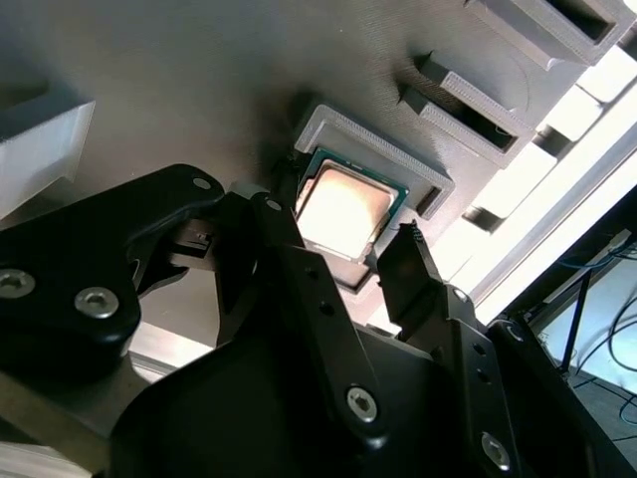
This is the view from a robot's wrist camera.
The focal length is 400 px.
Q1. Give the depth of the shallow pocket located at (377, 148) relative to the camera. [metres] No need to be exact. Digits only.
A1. 0.13

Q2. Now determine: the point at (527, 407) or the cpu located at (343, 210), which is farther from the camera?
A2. cpu located at (343, 210)

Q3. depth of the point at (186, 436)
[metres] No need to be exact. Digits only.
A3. 0.05

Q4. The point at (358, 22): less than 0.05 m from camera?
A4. No.

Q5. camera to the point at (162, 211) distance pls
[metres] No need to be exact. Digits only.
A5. 0.09

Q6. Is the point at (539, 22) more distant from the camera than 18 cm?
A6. No.

